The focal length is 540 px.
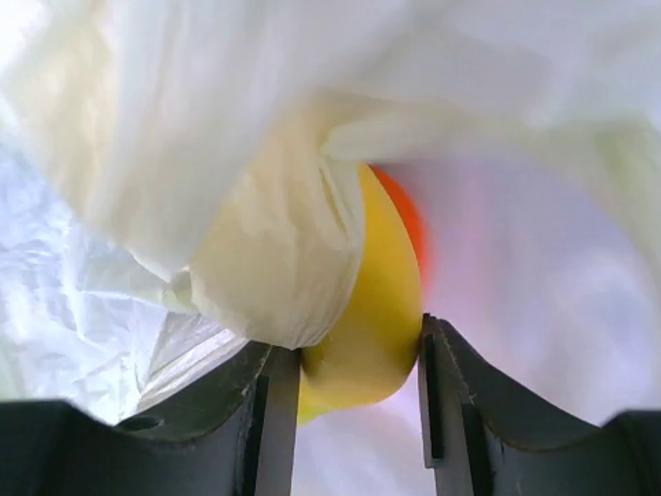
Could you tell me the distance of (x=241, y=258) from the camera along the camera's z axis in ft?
0.429

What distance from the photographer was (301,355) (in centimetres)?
12.9

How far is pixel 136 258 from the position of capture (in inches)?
7.03

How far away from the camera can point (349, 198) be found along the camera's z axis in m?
0.130

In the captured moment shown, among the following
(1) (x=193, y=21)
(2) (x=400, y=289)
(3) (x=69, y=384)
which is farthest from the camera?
(3) (x=69, y=384)

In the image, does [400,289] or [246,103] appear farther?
[246,103]

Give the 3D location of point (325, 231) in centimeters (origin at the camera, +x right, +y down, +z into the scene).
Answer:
(-0.1, -0.4, 12.7)

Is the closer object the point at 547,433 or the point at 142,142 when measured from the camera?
the point at 547,433

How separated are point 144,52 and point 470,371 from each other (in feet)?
0.439

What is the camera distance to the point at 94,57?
0.568 ft

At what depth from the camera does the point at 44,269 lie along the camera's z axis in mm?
202

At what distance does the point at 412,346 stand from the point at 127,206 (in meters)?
0.102

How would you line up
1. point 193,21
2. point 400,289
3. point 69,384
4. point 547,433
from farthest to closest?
point 69,384 → point 193,21 → point 400,289 → point 547,433

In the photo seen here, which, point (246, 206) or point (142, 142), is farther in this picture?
point (142, 142)

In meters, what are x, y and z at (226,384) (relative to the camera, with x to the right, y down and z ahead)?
(-0.018, 0.023, 0.093)

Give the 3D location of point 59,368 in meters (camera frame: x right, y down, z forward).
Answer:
(-0.101, 0.045, 0.207)

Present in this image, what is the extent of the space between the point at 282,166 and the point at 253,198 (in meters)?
0.010

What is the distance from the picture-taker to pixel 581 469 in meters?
0.043

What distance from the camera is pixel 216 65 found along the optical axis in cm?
16.6

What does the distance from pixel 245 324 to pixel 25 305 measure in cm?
11.7

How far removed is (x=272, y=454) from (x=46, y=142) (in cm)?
13.8

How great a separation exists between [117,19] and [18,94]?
40mm

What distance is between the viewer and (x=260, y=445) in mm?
84
